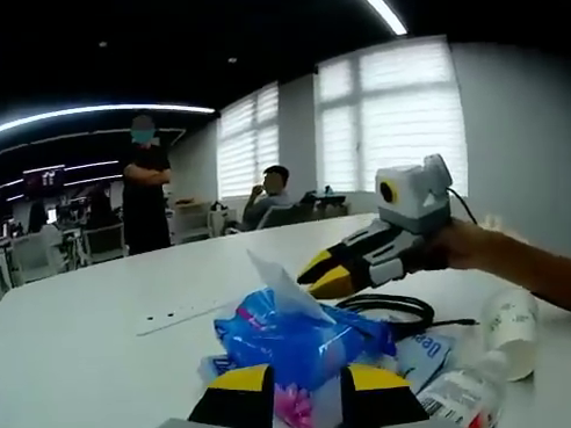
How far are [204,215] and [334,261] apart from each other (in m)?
3.01

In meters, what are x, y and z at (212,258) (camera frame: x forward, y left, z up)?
(0.663, 0.205, -0.118)

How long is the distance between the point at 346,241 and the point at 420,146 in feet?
7.32

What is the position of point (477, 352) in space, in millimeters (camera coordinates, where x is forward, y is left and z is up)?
(171, -205, -141)

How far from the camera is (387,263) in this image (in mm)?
222

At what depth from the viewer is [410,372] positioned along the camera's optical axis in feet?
0.51

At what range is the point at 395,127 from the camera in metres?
2.22

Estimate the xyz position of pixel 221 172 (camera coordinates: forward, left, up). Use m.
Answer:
(4.639, 1.255, 0.830)

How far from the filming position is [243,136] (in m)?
4.05

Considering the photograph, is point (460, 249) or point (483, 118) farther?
point (483, 118)

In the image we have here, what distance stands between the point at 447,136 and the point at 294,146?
6.309 ft

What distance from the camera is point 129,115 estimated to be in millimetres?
3843

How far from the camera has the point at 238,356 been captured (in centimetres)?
16.1

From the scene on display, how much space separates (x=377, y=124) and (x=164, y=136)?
4.64m

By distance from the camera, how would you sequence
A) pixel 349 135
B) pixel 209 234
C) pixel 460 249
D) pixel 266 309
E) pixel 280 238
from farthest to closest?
pixel 209 234 → pixel 349 135 → pixel 280 238 → pixel 460 249 → pixel 266 309

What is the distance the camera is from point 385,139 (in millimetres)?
2309

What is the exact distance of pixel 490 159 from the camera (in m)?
1.52

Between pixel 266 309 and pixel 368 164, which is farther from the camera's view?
pixel 368 164

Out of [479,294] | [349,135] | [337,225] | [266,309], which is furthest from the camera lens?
[349,135]

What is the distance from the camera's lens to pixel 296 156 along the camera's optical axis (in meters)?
3.17

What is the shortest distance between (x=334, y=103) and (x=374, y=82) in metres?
0.56

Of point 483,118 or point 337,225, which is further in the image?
point 483,118

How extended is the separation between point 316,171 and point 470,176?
175.5cm
